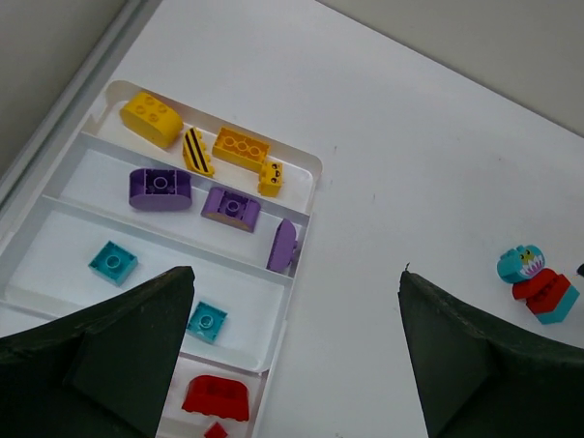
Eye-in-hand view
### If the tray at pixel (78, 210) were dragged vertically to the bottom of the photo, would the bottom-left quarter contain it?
Yes

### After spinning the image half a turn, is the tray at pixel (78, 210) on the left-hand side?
No

